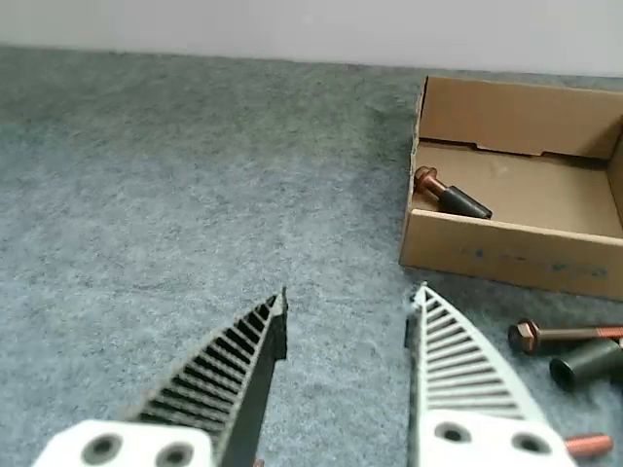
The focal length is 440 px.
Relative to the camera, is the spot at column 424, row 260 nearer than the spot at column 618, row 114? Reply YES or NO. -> YES
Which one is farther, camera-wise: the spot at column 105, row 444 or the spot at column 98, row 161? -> the spot at column 98, row 161
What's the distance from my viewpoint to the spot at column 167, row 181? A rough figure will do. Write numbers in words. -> three hundred forty-eight millimetres
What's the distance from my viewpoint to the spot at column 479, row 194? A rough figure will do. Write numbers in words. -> three hundred thirty-one millimetres
